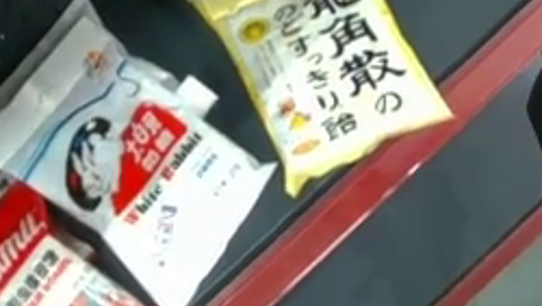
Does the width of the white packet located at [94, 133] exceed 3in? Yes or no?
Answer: Yes.
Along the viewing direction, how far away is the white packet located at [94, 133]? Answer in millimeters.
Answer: 568mm.
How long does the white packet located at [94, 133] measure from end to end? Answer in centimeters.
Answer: Estimated 21.0cm.
